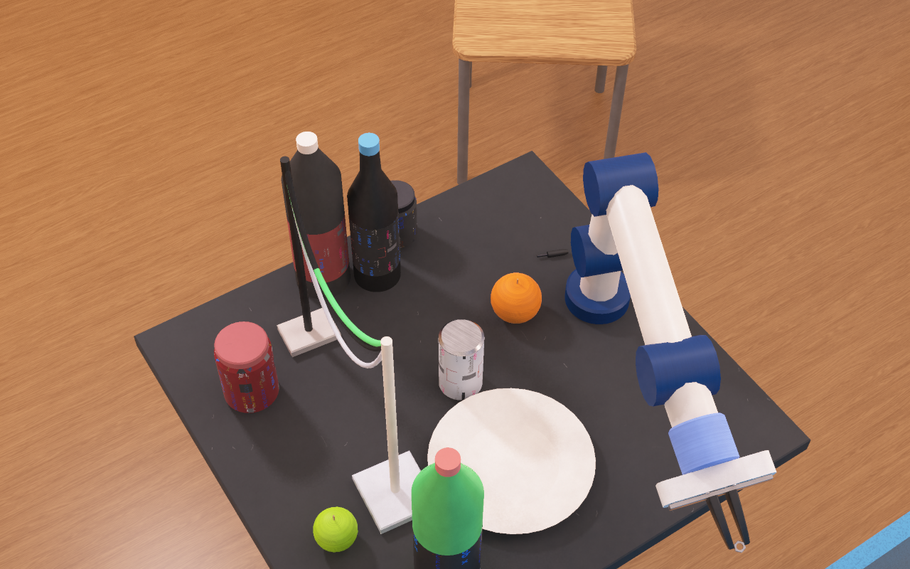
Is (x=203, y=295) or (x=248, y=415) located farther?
(x=203, y=295)

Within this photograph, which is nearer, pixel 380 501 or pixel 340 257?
pixel 380 501

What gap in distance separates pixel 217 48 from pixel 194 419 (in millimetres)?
2028

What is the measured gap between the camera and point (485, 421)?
5.900 ft

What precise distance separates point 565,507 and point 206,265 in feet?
5.314

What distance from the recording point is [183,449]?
8.983 feet

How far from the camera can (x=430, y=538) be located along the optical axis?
1.478 metres

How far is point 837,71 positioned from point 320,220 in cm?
224.7

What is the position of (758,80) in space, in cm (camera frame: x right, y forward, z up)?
(87.6, 352.9, 59.0)

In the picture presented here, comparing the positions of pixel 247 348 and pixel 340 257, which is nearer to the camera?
pixel 247 348

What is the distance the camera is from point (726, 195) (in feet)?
10.634

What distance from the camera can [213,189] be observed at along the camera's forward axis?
10.627 ft

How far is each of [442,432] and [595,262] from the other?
1.111 ft

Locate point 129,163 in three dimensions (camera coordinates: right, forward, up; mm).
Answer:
(-880, 3298, 327)

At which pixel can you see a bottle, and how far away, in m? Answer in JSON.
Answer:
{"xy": [374, 221], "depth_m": 1.827}

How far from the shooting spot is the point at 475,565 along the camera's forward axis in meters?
1.565

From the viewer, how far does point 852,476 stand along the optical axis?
270.8cm

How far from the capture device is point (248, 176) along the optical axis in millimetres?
3270
